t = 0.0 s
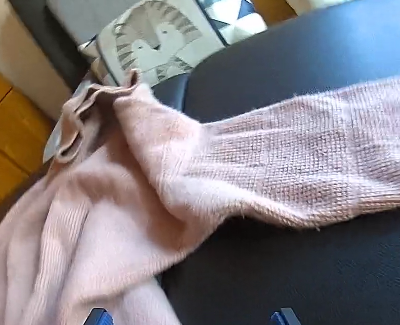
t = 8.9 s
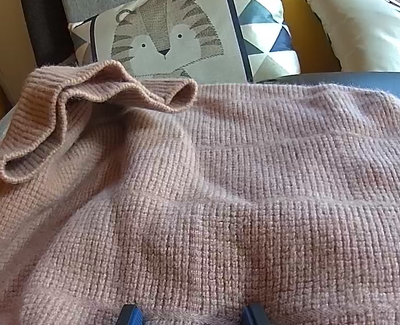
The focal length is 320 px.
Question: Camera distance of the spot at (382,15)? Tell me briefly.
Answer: Roughly 53.4 cm from the viewpoint.

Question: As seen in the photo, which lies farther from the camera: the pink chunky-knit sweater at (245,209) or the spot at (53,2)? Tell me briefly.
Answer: It's the spot at (53,2).

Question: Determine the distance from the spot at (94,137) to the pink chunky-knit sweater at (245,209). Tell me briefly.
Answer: Close to 11.7 cm.

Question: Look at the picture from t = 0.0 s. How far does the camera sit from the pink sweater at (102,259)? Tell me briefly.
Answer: Estimated at 22.2 cm.

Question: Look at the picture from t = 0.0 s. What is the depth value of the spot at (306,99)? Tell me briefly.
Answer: It's about 25.1 cm away.

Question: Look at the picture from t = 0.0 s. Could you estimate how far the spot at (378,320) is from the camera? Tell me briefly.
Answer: 12.2 cm from the camera.

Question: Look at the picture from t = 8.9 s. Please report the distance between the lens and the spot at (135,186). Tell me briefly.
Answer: Close to 14.5 cm.

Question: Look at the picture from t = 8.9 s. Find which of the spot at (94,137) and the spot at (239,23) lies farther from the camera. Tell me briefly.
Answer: Looks like the spot at (239,23).

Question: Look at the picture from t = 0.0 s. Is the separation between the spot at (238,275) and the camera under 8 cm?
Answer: No.

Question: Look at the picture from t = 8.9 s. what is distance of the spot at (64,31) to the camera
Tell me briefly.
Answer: About 82.7 cm from the camera.

